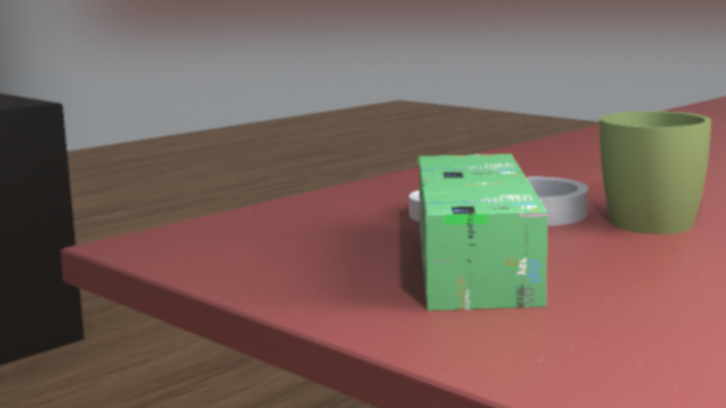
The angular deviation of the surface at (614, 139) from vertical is 2°.
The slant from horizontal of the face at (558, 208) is 90°.
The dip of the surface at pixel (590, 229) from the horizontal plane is 0°.
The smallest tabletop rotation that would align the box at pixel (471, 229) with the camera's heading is 2°.
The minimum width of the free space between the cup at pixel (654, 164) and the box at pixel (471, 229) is 7.9 cm.
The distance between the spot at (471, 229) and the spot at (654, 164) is 23.0 cm.
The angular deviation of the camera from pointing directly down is 76°.
